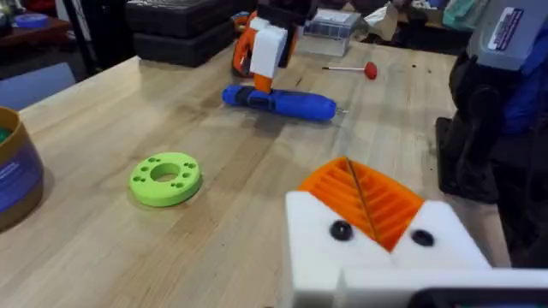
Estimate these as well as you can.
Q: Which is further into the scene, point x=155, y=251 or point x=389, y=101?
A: point x=389, y=101
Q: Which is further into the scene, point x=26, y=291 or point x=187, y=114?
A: point x=187, y=114
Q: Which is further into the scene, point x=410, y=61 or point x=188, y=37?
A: point x=410, y=61
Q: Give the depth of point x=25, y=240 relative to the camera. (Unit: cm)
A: 33.8
